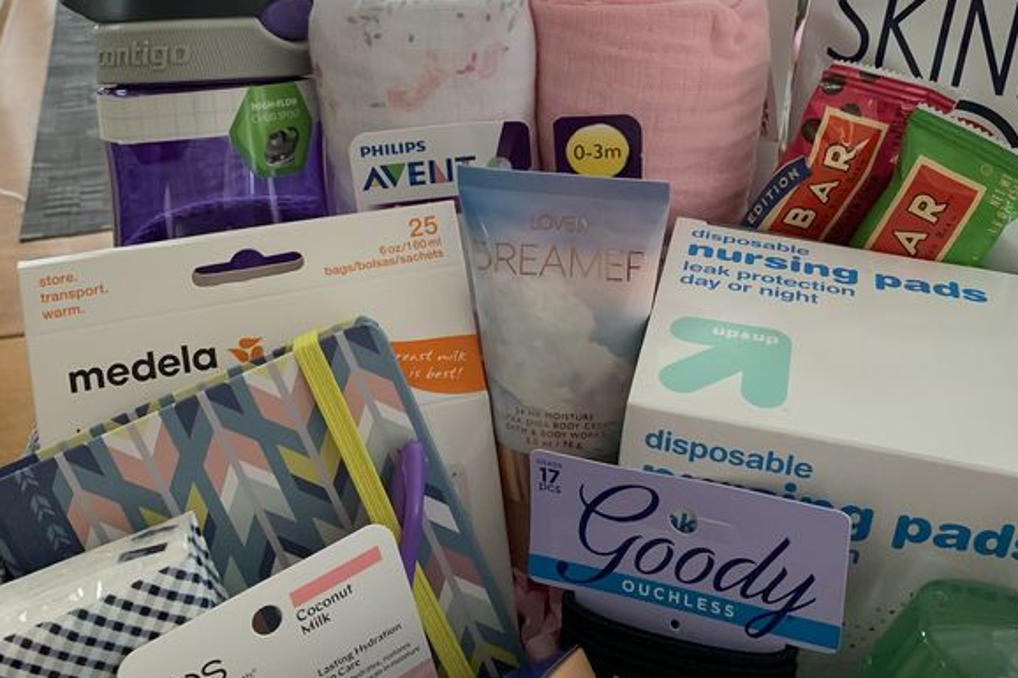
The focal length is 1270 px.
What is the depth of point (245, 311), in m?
0.447
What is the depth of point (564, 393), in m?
0.486
